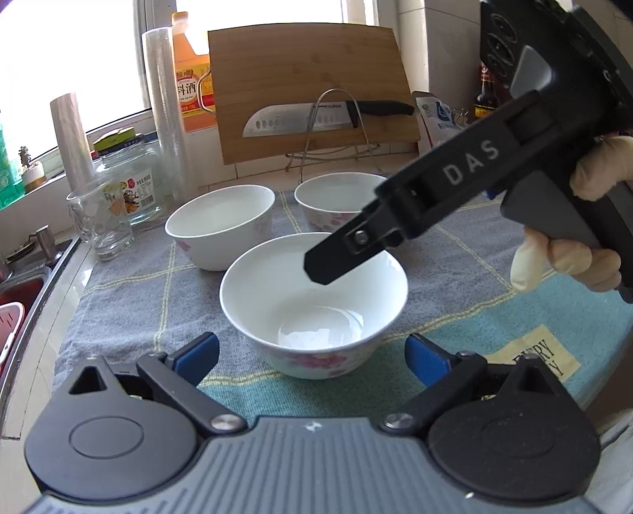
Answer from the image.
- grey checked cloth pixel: (119, 301)
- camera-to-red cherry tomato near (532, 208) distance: not in frame
